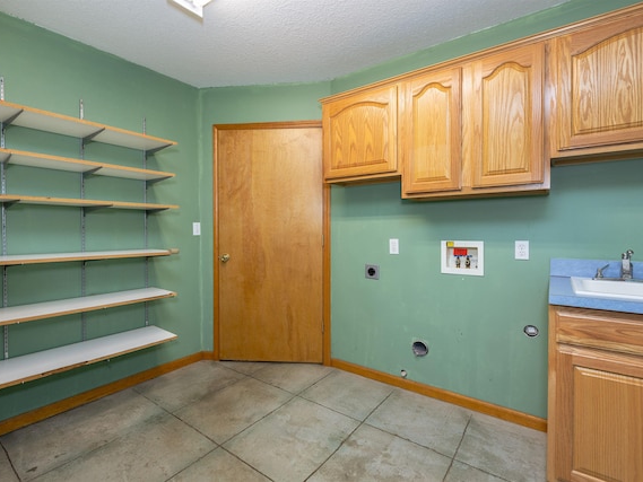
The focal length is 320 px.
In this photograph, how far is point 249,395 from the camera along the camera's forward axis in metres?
2.41

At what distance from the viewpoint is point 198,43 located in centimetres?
226

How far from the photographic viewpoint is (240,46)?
2324 mm

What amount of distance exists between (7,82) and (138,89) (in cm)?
82

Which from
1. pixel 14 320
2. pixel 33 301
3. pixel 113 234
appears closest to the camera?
pixel 14 320

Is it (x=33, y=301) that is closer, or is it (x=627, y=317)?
(x=627, y=317)

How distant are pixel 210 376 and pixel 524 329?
7.82 feet

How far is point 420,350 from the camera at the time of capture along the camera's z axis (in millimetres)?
2482

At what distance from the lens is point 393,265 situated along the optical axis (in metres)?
2.58

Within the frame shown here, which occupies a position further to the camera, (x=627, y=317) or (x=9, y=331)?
(x=9, y=331)

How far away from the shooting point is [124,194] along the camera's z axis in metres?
2.48

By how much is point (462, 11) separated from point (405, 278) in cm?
178

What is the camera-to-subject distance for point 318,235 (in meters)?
2.91

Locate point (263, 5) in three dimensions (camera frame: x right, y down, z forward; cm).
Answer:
(-34, -139, 190)

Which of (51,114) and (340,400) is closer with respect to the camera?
(51,114)

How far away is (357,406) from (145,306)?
186 centimetres

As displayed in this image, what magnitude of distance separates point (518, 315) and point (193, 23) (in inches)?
110

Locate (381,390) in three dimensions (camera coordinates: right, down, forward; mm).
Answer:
(457, 1153, 2524)

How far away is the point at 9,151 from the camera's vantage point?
5.53 ft

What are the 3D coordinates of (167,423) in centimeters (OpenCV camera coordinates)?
(-100, 118, 206)

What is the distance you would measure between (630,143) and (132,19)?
9.21ft

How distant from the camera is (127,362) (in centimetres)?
250

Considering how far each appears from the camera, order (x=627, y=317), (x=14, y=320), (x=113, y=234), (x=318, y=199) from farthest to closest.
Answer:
1. (x=318, y=199)
2. (x=113, y=234)
3. (x=14, y=320)
4. (x=627, y=317)
